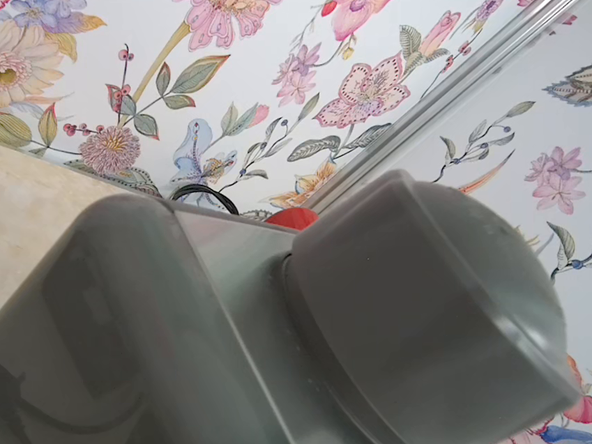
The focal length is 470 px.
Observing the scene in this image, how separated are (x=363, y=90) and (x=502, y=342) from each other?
28.45 inches

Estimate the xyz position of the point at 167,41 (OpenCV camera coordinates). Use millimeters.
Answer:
(-154, -201, 539)

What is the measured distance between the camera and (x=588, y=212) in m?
0.804

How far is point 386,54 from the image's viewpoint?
778mm

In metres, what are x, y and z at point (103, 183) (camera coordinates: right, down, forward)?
(-0.264, -0.050, 0.600)

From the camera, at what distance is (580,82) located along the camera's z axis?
0.843 m

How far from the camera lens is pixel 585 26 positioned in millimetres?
857

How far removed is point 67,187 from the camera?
528 mm

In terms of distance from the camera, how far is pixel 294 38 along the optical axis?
2.125 feet

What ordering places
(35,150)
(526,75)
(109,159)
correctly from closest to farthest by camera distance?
(35,150) < (109,159) < (526,75)

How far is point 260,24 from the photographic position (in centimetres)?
59.7

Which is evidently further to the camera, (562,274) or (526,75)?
(526,75)

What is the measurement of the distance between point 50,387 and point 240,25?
0.540 m

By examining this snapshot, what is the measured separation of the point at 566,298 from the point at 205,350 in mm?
798

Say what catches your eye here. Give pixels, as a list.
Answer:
- round lid (427, 316)

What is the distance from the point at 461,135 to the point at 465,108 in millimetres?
45

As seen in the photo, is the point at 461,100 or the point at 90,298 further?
the point at 461,100

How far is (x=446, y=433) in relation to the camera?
0.135 meters
